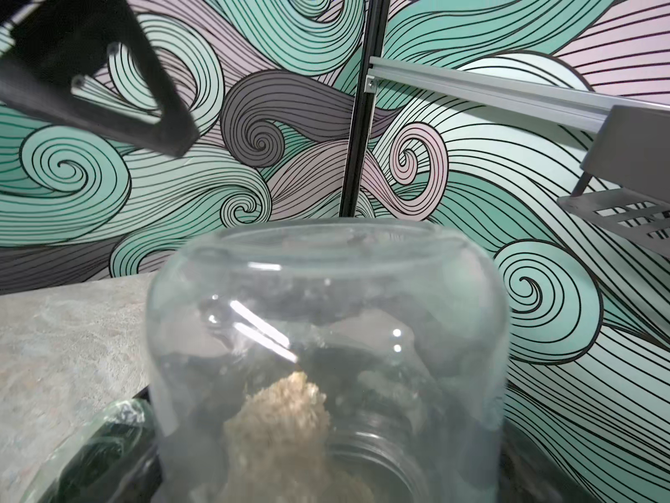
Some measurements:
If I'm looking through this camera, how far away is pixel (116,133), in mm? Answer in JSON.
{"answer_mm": 117}

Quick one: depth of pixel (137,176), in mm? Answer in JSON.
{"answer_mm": 508}

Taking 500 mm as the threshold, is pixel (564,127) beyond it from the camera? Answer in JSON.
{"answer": false}

